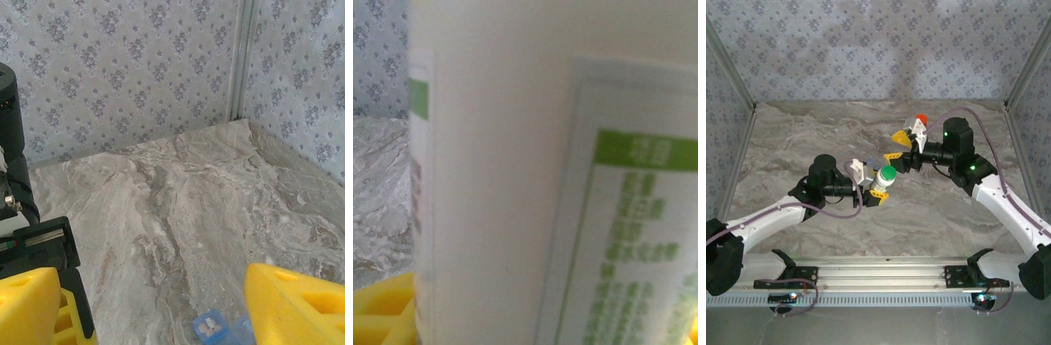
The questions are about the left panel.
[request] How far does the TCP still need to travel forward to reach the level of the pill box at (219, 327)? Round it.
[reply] 17 cm
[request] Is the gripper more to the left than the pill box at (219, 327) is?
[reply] yes
